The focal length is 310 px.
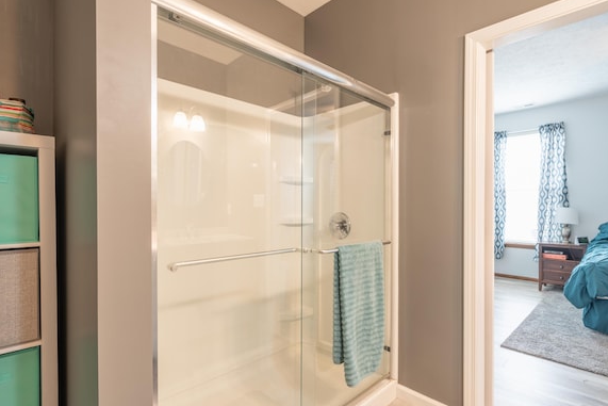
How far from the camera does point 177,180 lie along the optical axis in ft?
5.64

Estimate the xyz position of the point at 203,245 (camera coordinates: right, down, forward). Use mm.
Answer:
(-605, 258, 1869)

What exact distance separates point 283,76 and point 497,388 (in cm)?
239

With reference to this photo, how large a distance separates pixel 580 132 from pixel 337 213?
4864 mm

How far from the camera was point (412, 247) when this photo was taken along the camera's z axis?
6.09ft

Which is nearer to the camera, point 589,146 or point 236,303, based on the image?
point 236,303

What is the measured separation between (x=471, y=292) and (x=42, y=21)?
8.27 ft

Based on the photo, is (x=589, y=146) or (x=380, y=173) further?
(x=589, y=146)

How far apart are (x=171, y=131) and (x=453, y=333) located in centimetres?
186

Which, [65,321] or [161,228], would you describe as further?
[161,228]

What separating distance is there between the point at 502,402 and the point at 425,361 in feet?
2.00

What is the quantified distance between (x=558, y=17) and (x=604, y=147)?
4303 millimetres

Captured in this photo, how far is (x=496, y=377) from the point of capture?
2168 millimetres

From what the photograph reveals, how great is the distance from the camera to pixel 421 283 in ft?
5.96

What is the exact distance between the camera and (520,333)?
290 centimetres

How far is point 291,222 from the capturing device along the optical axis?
191 cm

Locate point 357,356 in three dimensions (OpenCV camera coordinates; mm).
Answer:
(280, 806, 1614)

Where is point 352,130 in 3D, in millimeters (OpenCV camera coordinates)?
(291, -429, 1842)

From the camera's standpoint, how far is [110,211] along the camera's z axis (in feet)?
2.69

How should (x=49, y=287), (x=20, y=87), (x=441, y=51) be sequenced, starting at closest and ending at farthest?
(x=49, y=287), (x=20, y=87), (x=441, y=51)

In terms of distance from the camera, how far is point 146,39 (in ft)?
2.94

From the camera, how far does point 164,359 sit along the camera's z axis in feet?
5.56

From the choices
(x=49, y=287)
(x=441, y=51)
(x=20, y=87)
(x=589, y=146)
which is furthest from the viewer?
(x=589, y=146)
